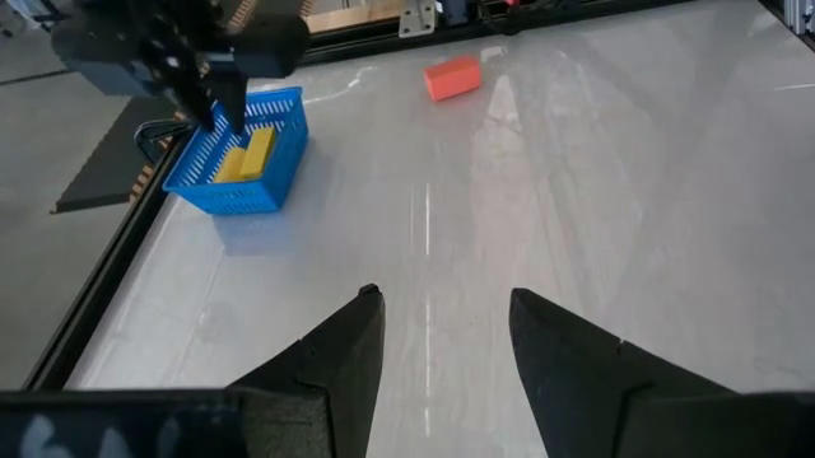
Suppose the camera faces due south. Is the red block at pixel (451,76) on the west or east side of the yellow block at pixel (261,141)? west
If you cut out the yellow block at pixel (261,141) and the red block at pixel (451,76) and pasted them in a row reversing their left-to-right order, which would be leftmost, the yellow block at pixel (261,141) or the red block at pixel (451,76)? the red block
